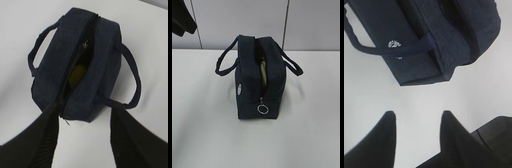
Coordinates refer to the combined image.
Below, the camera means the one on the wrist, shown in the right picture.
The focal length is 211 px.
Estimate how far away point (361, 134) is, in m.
0.393
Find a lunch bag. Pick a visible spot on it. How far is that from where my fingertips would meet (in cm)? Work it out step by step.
Where the fingertips would meet: pixel (419, 132), depth ≈ 12.0 cm
Lunch bag: pixel (406, 26), depth ≈ 30.1 cm
Ahead = object depth − fingertip depth = 30.1 − 12.0 = 18.1 cm
Right of the fingertips ≈ -1.5 cm
Down from the fingertips ≈ -9.8 cm
Distance = √(ahead² + right² + down²) = √(18.1² + (-1.5)² + (-9.8)²) = 20.6 cm
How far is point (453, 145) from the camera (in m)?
0.086
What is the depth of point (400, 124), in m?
0.422
